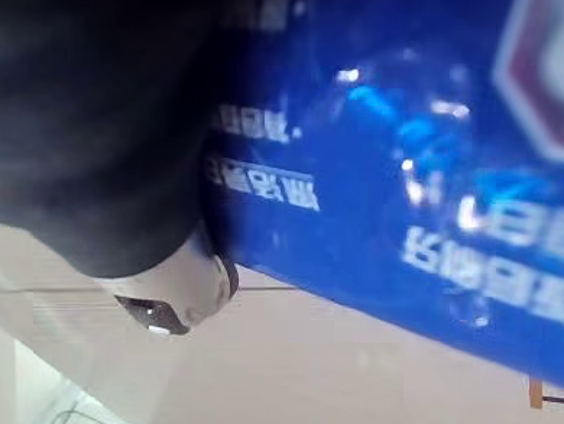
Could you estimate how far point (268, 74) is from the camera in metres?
0.070

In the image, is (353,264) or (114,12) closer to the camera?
(114,12)

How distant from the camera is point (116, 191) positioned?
0.065m

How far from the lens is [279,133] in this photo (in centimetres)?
7.4

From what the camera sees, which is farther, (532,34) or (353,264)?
(353,264)

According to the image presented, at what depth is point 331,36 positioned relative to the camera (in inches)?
2.55

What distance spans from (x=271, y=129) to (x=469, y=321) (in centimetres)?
4.2

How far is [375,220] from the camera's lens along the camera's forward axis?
0.238 ft

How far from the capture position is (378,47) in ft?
0.206

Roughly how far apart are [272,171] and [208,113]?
0.048 ft

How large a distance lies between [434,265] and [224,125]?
4.1 cm

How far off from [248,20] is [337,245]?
0.039m

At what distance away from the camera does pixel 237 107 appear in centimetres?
7.5

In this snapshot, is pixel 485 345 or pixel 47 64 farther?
pixel 485 345

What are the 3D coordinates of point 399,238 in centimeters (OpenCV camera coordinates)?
(1.8, 0.4, 7.2)

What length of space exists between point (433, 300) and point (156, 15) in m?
0.057

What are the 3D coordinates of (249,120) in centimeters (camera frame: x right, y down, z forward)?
(-0.6, -1.5, 7.5)

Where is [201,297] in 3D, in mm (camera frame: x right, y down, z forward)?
(-18, 19, 94)

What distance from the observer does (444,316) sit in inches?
2.83

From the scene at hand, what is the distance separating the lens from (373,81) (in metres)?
0.065
